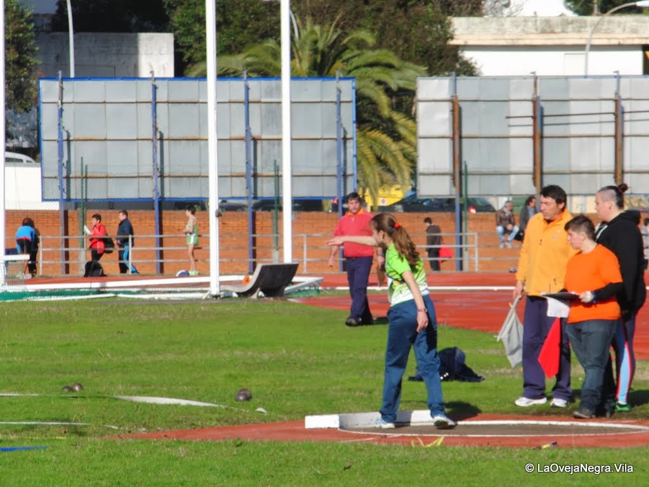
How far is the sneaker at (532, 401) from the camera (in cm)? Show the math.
Opposite edges: (514, 401), (547, 402)
Real span parallel to the image plane ≈ 25.2 cm
Span in the image = sqrt((547 - 514)^2 + (402 - 401)^2) = 33 px
Focal length ≈ 4370 px
Depth = focal length * real span / span in the image = 4370 * 25.2 / 33 = 3337.1 cm
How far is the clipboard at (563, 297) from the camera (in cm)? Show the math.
Opposite edges: (543, 294), (579, 299)
Real span parallel to the image plane ≈ 26.5 cm
Span in the image = sqrt((579 - 543)^2 + (299 - 294)^2) = 36 px
Depth = focal length * real span / span in the image = 4370 * 26.5 / 36 = 3216.8 cm
